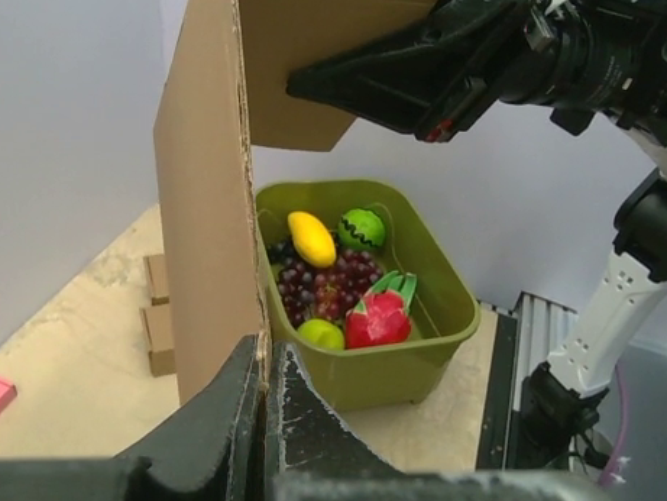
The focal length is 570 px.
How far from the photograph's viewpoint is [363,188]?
991 mm

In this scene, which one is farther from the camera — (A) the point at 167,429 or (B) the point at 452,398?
(B) the point at 452,398

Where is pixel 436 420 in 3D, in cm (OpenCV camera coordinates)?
(14.8, 24.6, 82.3)

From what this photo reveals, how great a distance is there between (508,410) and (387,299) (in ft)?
0.815

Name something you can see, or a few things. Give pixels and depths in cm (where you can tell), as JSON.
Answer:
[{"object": "paper box", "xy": [197, 188]}, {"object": "green bin", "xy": [407, 362], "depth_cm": 72.7}]

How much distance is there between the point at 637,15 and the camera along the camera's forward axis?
332 mm

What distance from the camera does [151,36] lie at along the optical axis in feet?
3.131

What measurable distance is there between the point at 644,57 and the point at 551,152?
0.557 meters

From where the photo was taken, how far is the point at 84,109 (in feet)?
2.767

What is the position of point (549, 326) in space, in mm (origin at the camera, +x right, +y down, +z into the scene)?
(373, 132, 999)

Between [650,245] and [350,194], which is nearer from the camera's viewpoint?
[650,245]

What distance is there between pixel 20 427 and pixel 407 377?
1.695ft

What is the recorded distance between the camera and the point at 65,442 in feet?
2.328

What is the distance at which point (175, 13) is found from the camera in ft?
3.127

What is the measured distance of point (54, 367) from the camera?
0.797 m

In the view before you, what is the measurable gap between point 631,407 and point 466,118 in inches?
29.72

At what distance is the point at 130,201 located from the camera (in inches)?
41.09

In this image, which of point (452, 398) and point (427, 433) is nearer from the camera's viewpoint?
point (427, 433)
